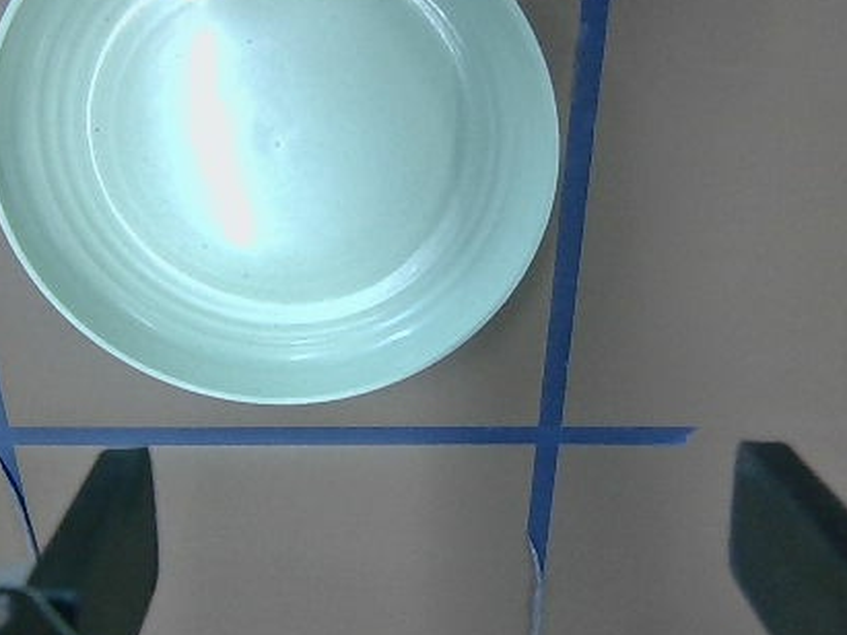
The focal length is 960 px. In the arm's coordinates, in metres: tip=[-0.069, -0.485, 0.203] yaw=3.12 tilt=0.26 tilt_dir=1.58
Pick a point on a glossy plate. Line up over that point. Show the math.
Glossy plate: at (270, 120)
Going straight down, the gripper lands at: (411, 88)
Offset right in the image ≈ -0.049 m
Offset up in the image ≈ -0.011 m
Image right, in the arm's axes = (cos(yaw), sin(yaw)) = (cos(3.12), sin(3.12)) = (-1.000, 0.022)
Image up, in the arm's axes = (-sin(yaw), cos(yaw)) = (-0.022, -1.000)
Move = offset right × image right + offset up × image up = -0.049 × (-1.000, 0.022) + (-0.011) × (-0.022, -1.000) = (0.049, 0.010) m
Target = tip + move = (-0.069, -0.485) + (0.049, 0.010) = (-0.020, -0.475) m
Distance to move = √(0.049² + 0.010²) = 0.050 m
Lined up to begin with (within 0.02 m)? 0.050 ≥ 0.02, so no
